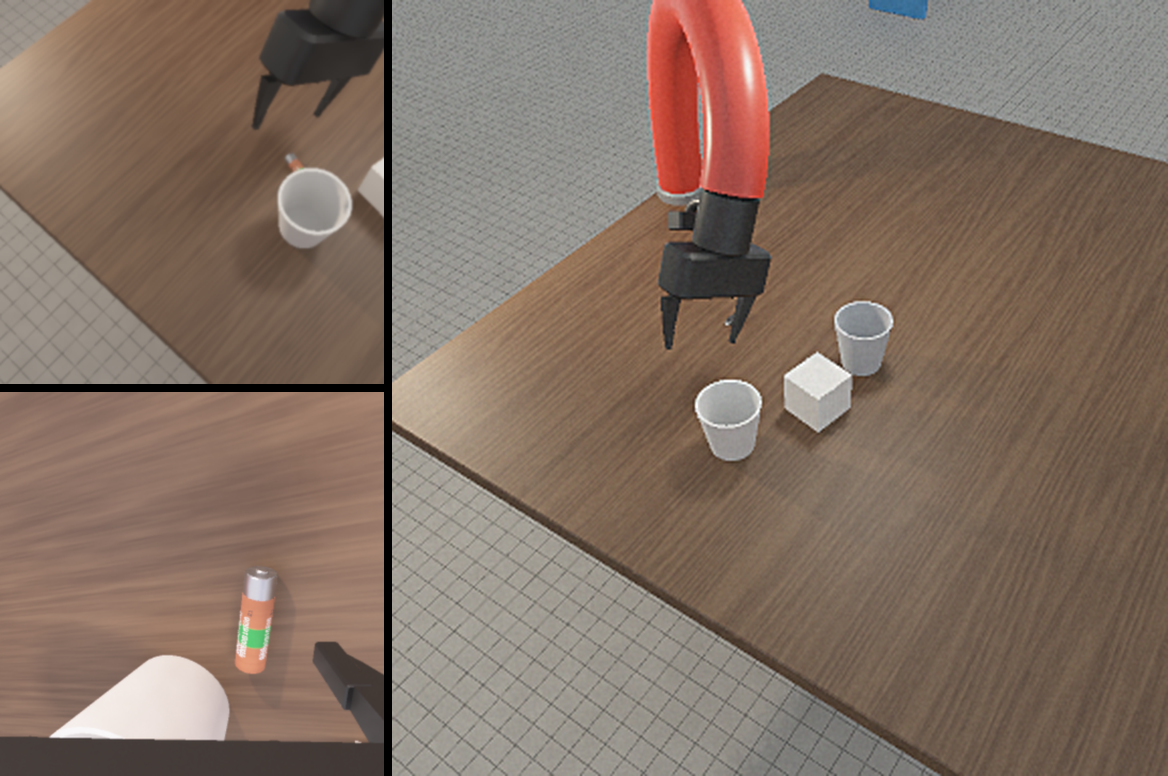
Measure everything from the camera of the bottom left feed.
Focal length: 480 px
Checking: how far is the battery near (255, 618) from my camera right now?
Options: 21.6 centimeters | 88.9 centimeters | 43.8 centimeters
21.6 centimeters

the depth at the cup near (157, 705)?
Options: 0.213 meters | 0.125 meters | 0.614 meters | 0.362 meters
0.213 meters

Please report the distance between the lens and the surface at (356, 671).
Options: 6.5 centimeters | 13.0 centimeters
13.0 centimeters

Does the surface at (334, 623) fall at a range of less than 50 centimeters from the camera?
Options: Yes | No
Yes

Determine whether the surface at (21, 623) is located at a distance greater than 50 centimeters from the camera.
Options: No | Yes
No

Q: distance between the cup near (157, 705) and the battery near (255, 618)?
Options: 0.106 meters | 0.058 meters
0.058 meters

